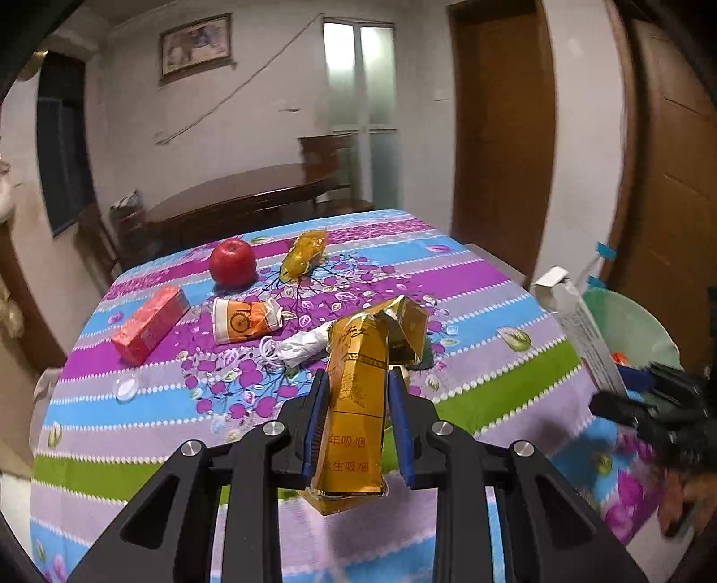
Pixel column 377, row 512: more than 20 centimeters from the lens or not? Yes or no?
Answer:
no
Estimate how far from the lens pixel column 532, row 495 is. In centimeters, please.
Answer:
4 centimeters
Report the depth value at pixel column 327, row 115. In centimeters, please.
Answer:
168 centimeters
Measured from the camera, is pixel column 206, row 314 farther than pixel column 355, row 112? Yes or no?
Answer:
no
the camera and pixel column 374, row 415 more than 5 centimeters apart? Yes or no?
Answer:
yes
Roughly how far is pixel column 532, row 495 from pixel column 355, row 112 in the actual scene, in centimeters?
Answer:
235 centimeters
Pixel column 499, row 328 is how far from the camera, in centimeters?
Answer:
28 centimeters
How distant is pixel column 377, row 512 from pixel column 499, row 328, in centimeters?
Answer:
23 centimeters
